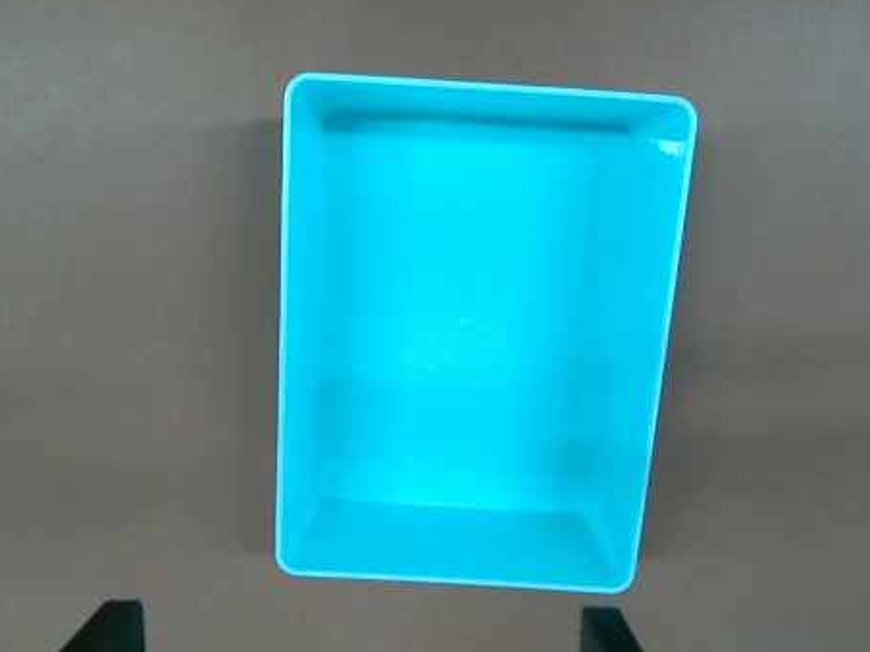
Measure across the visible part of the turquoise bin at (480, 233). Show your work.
Actual size ≈ 31.4 cm
Opposite edges: (464, 582), (492, 85)
Apparent size = √((492 − 464)² + (582 − 85)²) = 498 px
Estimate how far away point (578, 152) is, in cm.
52.1
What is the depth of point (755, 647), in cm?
60.3
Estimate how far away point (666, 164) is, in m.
0.446
